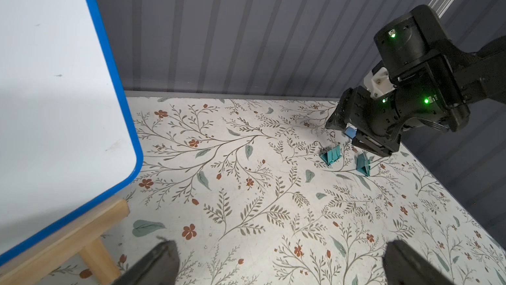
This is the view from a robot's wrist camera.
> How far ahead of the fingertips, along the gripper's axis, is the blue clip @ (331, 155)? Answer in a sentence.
For the fingertips to be even with the blue clip @ (331, 155), the arm must advance 12.4 inches.
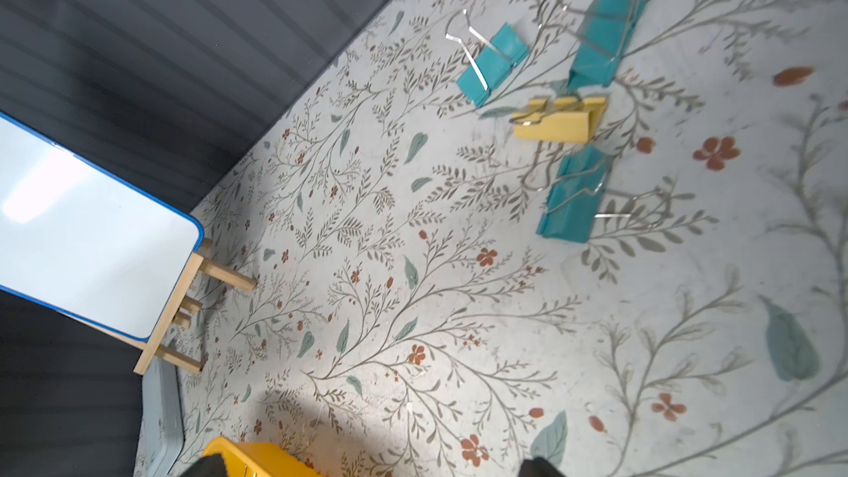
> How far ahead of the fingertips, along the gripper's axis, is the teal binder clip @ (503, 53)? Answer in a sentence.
For the fingertips to be even with the teal binder clip @ (503, 53), the arm must advance 9.7 inches.
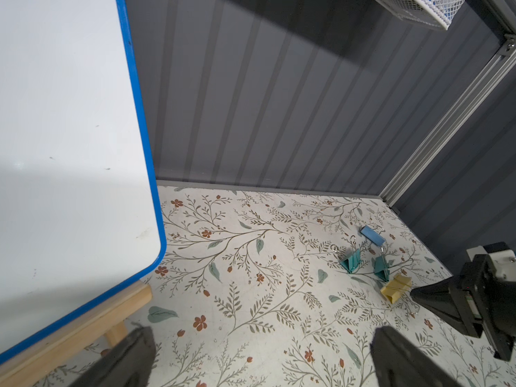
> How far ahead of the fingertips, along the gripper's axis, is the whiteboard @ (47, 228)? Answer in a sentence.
For the fingertips to be even with the whiteboard, the arm must advance 2.3 inches.
